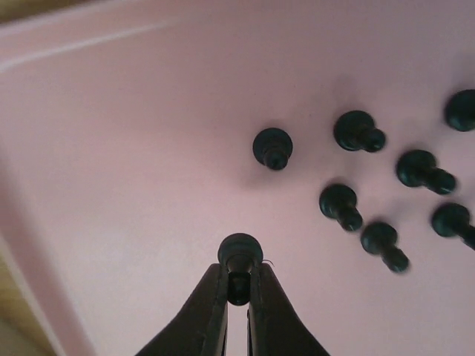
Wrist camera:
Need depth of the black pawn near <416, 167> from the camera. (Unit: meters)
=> Approximately 0.113 m
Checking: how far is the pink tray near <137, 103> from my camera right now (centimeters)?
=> Approximately 11.4 cm
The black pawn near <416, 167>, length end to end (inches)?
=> Approximately 0.8 in
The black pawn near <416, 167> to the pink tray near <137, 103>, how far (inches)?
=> Approximately 4.4 in
